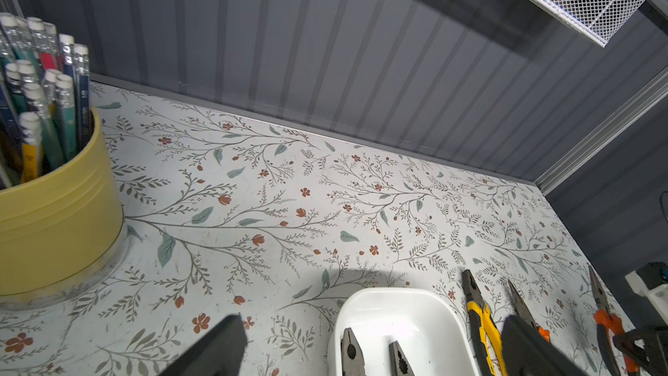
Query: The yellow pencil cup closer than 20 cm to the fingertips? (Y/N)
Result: N
